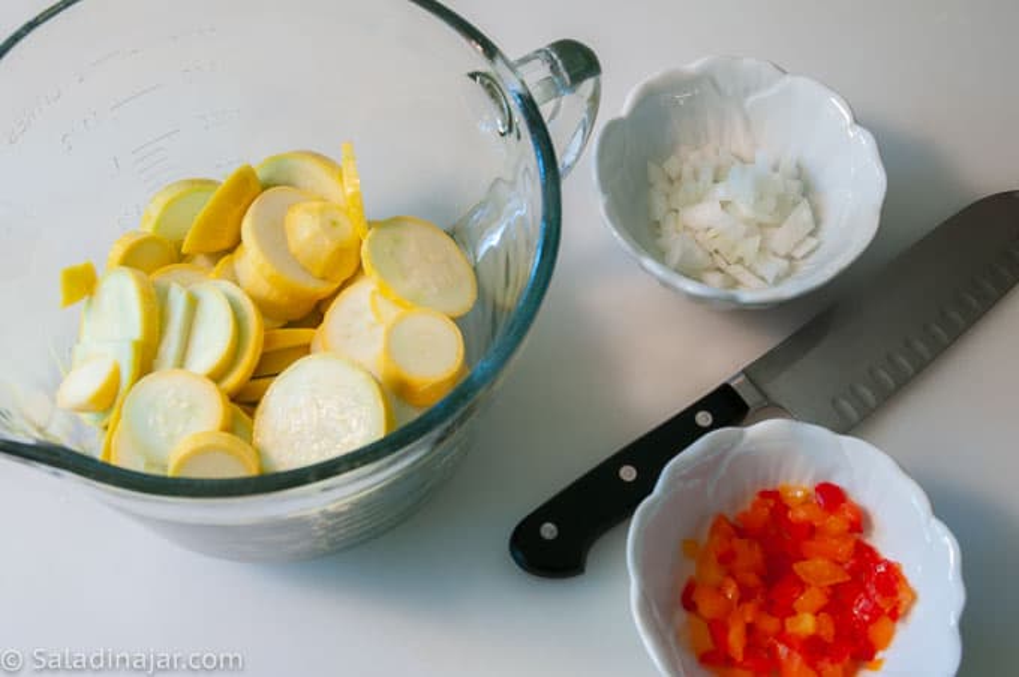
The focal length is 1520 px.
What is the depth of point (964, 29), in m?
0.774
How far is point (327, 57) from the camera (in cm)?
65.6
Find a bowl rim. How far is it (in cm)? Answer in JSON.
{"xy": [697, 285], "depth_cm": 63.2}
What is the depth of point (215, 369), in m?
0.575
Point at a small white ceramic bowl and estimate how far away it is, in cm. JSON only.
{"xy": [742, 123], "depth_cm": 70.4}
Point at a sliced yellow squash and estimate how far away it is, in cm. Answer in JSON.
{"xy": [318, 412], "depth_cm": 55.5}
